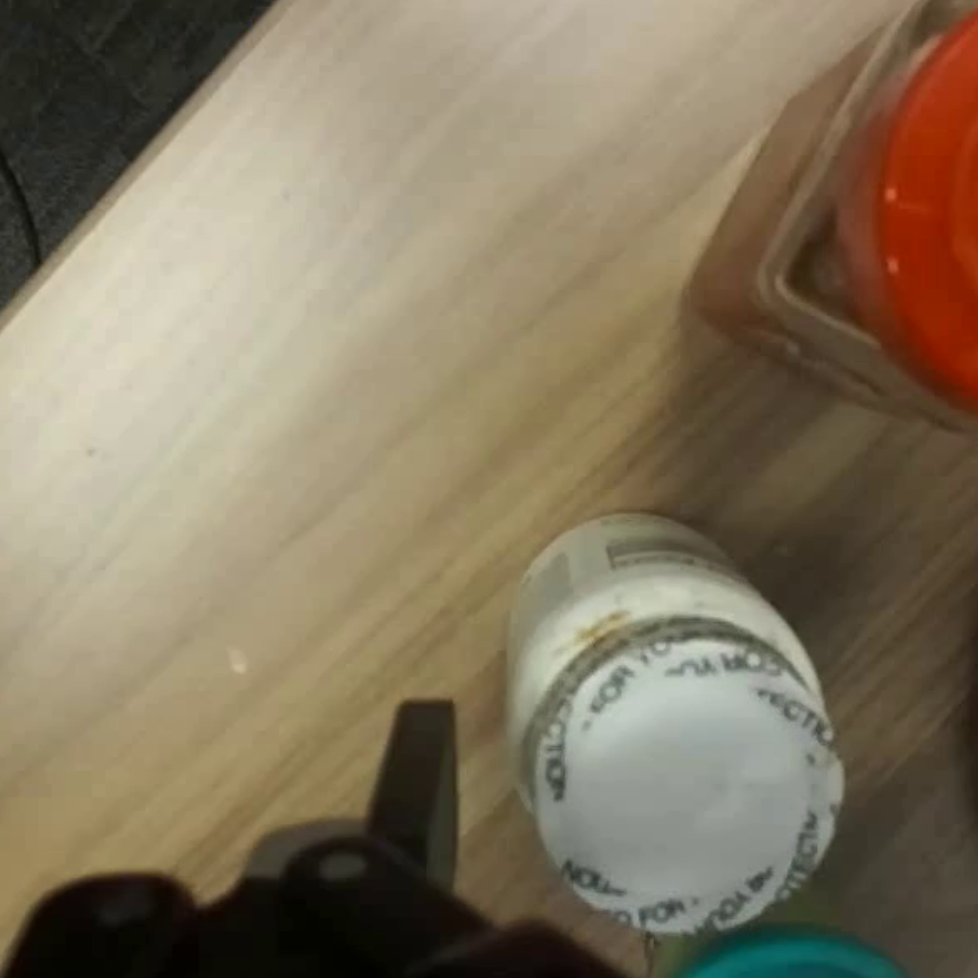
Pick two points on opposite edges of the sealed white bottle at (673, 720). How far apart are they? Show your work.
Actual size ≈ 4.1 cm
Opposite edges: (514, 760), (822, 683)
Size in the image = √((822 - 514)² + (760 - 683)²) = 317 px
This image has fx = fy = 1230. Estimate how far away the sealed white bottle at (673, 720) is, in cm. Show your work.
Depth = focal length · actual size / size in the image = 1230 · 4.1 / 317 = 15.9 cm
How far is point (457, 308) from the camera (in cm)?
22.3
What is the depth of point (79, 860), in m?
0.245
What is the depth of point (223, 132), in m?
0.216
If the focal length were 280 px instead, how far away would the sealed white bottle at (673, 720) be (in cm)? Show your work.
Depth = focal length · actual size / size in the image = 280 · 4.1 / 317 = 3.6 cm
